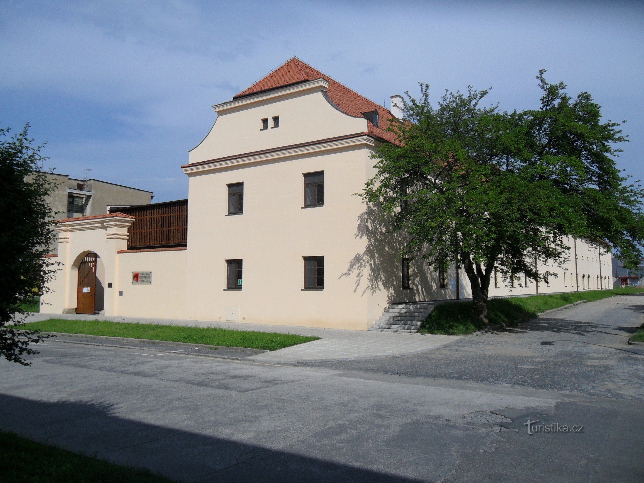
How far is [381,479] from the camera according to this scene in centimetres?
460

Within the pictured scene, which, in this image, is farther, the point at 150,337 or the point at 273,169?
the point at 273,169

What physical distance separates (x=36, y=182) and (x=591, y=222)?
15708mm

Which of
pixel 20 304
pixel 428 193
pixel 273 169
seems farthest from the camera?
pixel 273 169

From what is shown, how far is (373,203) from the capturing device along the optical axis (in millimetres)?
19094

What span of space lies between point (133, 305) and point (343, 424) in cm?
2076

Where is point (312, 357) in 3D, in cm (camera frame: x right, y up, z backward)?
(-23, -291, -1253)

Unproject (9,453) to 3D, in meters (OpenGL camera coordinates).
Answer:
(-2.87, -1.95, -4.61)

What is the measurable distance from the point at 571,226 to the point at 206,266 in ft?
49.3

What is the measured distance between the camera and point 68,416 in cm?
696

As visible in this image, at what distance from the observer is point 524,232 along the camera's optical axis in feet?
49.9

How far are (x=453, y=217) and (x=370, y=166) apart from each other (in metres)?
5.29

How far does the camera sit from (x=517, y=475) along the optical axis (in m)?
4.68

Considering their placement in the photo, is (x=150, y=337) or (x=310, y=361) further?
(x=150, y=337)

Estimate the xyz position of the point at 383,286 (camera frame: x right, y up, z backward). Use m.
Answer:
(2.38, -1.76, -19.41)

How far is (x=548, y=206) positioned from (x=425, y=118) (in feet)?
17.1

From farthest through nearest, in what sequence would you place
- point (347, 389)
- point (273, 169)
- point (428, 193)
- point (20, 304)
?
point (273, 169) > point (428, 193) > point (347, 389) > point (20, 304)

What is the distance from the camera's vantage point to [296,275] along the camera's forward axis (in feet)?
65.8

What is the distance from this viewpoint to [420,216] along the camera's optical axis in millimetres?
15648

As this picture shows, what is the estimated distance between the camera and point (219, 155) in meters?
23.0

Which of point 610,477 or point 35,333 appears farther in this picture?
point 35,333

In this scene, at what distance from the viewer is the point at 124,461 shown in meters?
5.13

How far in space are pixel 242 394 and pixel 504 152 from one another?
41.1ft
